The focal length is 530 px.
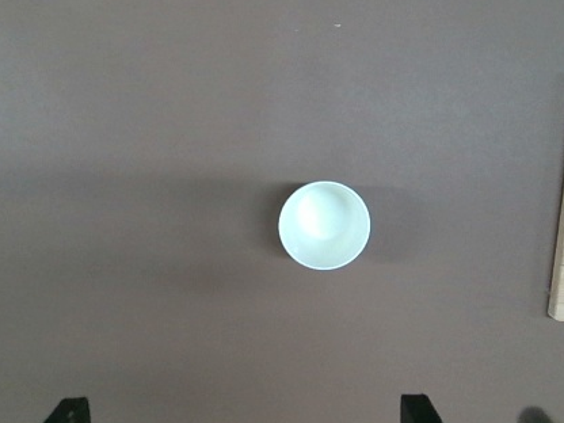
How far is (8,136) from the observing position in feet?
1.756

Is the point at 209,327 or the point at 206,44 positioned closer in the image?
the point at 206,44

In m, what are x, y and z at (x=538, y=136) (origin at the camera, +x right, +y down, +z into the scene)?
(0.244, -0.071, 0.497)

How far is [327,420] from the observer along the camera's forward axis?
54.8 centimetres

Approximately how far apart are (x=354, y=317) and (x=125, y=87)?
326mm

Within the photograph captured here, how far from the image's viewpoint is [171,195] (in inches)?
20.88

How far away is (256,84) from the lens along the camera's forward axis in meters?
0.510

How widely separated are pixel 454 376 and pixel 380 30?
1.150ft

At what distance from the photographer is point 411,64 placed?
1.631ft

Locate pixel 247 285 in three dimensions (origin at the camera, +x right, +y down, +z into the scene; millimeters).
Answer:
(-35, 75, 537)

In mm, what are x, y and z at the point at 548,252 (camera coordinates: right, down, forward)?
(259, 40, 509)

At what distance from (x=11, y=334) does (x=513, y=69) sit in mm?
579

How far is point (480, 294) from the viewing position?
1.705 ft

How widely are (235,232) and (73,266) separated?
17.6cm

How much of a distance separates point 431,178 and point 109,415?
1.386ft

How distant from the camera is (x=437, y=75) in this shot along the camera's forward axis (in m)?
0.497

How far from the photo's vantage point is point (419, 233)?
517 millimetres

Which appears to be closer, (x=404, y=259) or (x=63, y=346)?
(x=404, y=259)

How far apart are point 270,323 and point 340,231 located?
0.395 feet

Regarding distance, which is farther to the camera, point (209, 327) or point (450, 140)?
point (209, 327)

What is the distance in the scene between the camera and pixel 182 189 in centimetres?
52.9
